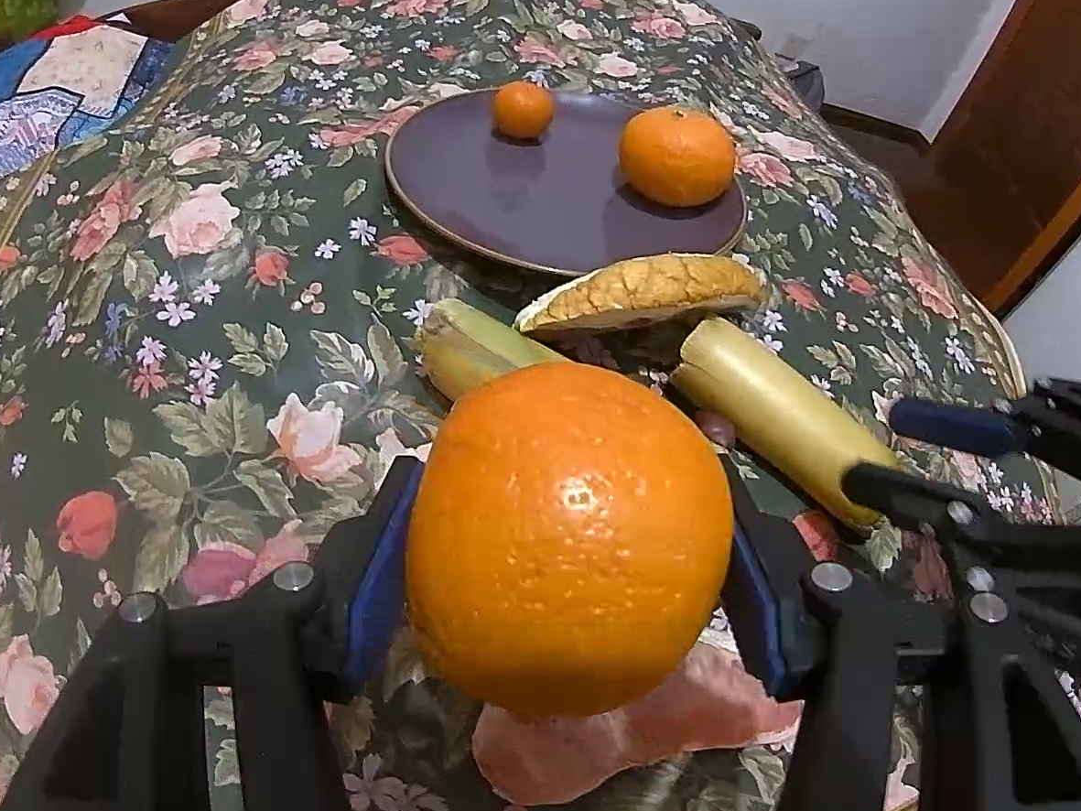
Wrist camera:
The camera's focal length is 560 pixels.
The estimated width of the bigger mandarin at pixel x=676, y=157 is 0.06 m.
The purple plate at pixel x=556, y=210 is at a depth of 0.28 m.
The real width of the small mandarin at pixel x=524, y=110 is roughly 0.04 m.
